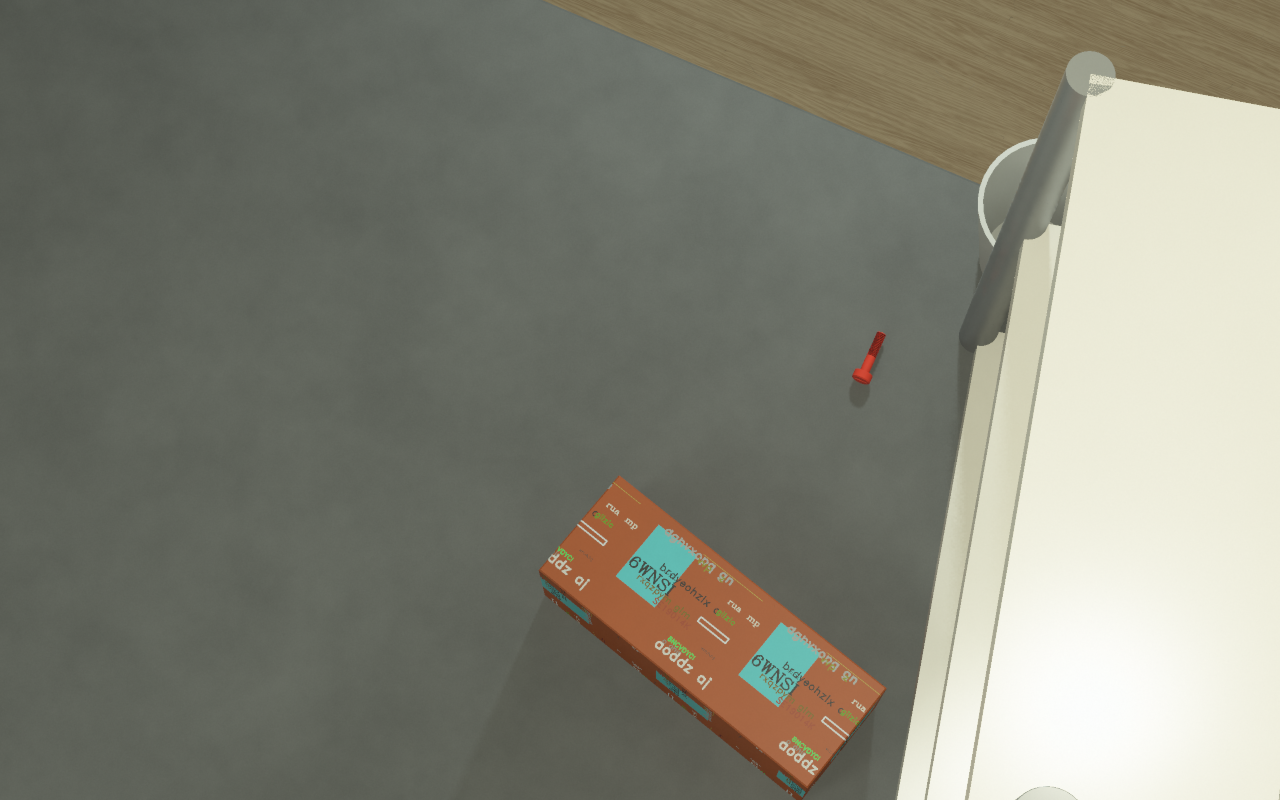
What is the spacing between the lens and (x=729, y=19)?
2.289 metres

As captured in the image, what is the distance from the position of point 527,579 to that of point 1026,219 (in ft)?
1.224

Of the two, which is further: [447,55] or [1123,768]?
[447,55]

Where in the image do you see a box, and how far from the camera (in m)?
(710, 638), 1.273 m

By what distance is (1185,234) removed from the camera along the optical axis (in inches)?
39.56

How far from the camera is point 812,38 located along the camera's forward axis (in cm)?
228.2

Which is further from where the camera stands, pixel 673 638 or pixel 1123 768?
pixel 673 638

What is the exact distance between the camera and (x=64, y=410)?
4.550 feet

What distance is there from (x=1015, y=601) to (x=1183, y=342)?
13.5 cm

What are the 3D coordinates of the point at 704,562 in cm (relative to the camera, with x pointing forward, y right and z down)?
(128.4, 3.6, 9.0)

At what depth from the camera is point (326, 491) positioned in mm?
1372

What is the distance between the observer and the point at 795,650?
4.168 feet

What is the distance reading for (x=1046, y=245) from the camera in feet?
3.934

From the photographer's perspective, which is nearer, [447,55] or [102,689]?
[102,689]

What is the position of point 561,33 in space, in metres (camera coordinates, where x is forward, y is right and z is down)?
(1.451, -0.049, -0.229)

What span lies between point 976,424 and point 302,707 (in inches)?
16.70

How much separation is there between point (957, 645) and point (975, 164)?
1.168m

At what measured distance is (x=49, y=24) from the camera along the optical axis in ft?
4.777
